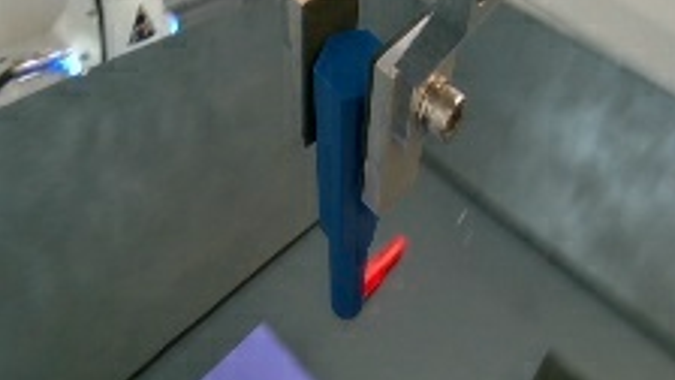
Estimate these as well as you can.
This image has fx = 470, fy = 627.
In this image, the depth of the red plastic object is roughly 538 mm.
